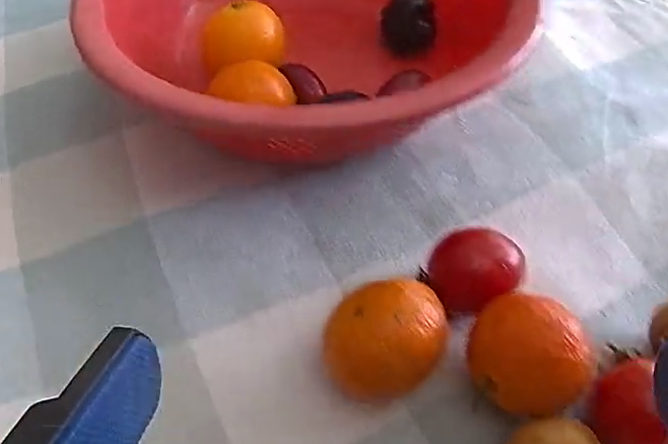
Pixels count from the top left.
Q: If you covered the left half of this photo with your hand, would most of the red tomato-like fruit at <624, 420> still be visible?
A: yes
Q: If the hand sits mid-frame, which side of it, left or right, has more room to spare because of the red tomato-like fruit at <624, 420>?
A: left
